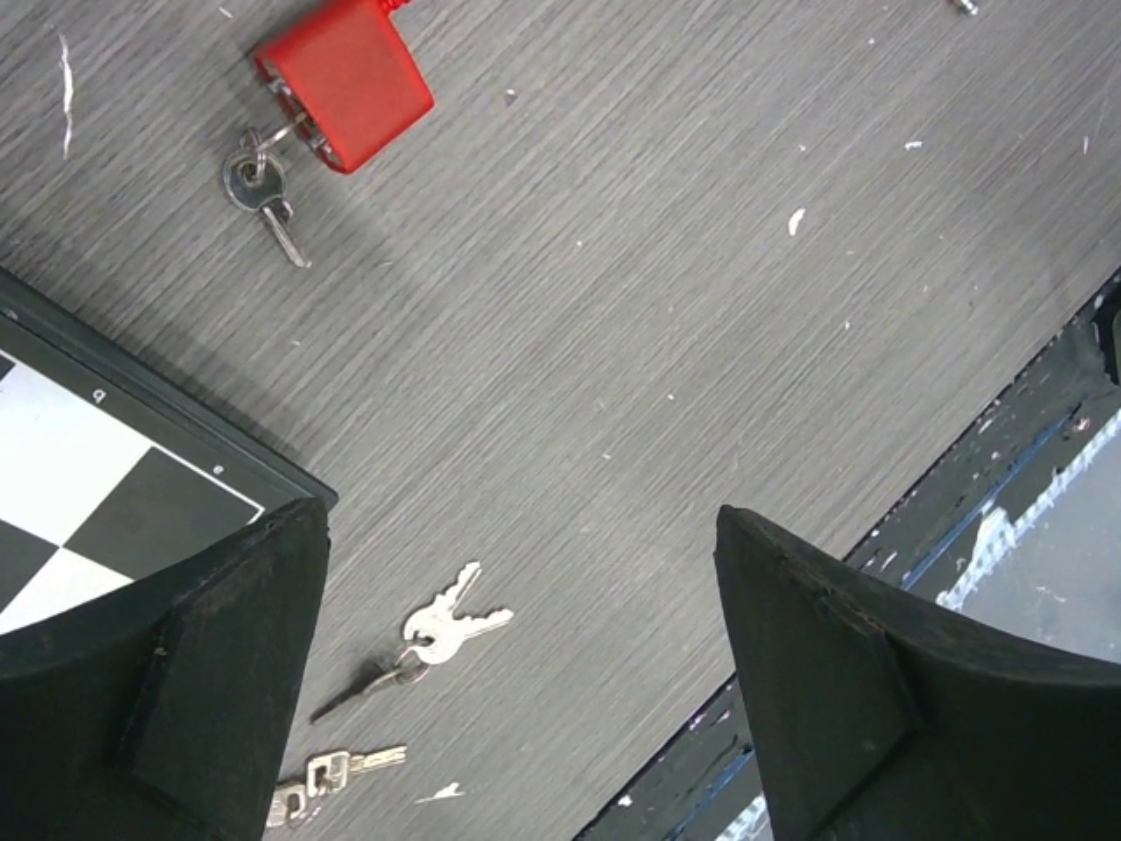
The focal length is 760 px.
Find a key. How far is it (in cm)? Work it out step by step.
Location: (338, 766)
Edge pixels: (306, 779), (405, 754)
Size in the image = √((405 - 306)² + (779 - 754)²) = 102 px
True size ≈ 3.9 cm
Distance from the camera = focal length × true size / size in the image = 760 × 3.9 / 102 = 29.1 cm
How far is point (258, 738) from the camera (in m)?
0.11
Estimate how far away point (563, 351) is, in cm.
26.7
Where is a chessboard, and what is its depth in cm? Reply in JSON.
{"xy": [14, 477], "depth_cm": 18.1}
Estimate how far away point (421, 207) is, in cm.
22.3
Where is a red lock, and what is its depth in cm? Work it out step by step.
Location: (338, 69)
Edge pixels: (291, 119), (403, 42)
Size in the image = √((403 - 291)² + (119 - 42)²) = 136 px
True size ≈ 3.3 cm
Distance from the camera = focal length × true size / size in the image = 760 × 3.3 / 136 = 18.4 cm
